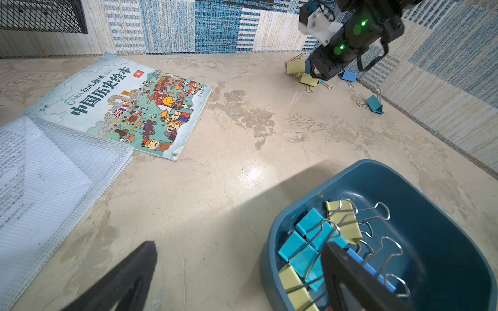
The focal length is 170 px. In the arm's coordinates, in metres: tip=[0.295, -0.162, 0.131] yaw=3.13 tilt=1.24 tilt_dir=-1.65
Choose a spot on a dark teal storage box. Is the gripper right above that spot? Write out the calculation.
Dark teal storage box: pixel (445, 270)
Where the gripper would land: (218, 285)
Gap right in the image ≈ 0.270 m
Gap up in the image ≈ 0.018 m
Image right, in the arm's axes = (cos(yaw), sin(yaw)) = (cos(3.13), sin(3.13)) = (-1.000, 0.012)
Image up, in the arm's axes = (-sin(yaw), cos(yaw)) = (-0.012, -1.000)
Move = gap right × image right + gap up × image up = 0.270 × (-1.000, 0.012) + 0.018 × (-0.012, -1.000) = (-0.270, -0.015) m
Goal = tip + move = (0.295, -0.162) + (-0.270, -0.015) = (0.025, -0.177) m
Distance to move = √((-0.270)² + (-0.015)²) = 0.270 m
Lined up (within 0.02 m)? 0.270 ≥ 0.02, so no
